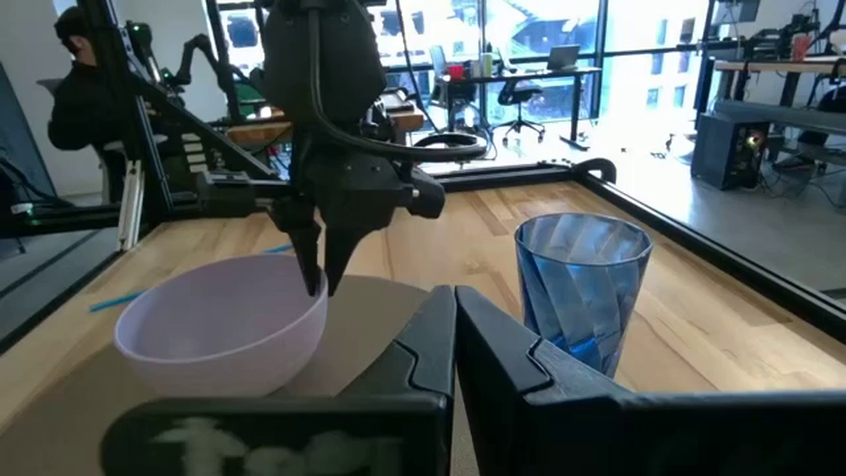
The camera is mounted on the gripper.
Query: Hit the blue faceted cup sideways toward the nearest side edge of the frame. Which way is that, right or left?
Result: Right
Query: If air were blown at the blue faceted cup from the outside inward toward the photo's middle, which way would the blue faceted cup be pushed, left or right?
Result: Left
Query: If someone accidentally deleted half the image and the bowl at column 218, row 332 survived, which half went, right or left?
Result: Right
